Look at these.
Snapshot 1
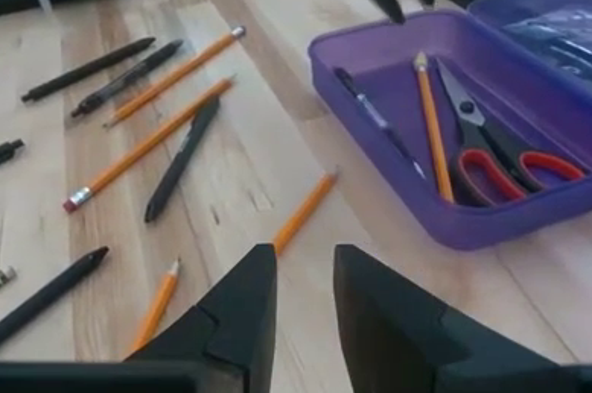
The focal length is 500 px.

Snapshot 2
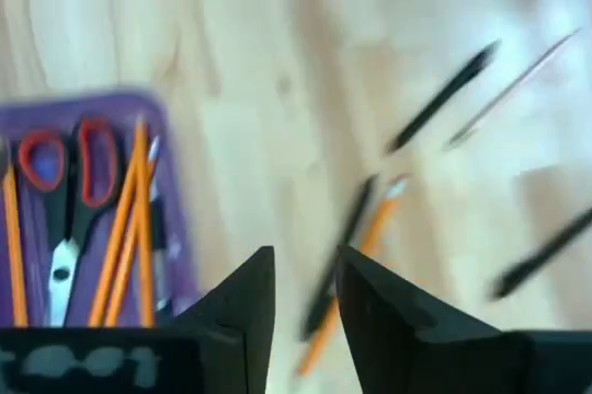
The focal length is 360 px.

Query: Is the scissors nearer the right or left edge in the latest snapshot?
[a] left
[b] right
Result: a
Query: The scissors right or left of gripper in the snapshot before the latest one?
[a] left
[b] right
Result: b
